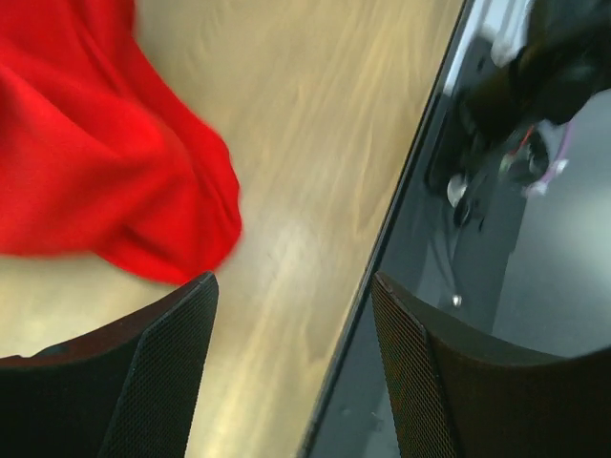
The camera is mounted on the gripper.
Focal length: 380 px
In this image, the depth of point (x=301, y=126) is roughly 298 millimeters.
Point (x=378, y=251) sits 303 millimeters from the camera.
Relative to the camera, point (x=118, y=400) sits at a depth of 74 millimeters.
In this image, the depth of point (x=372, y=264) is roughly 299 millimeters.
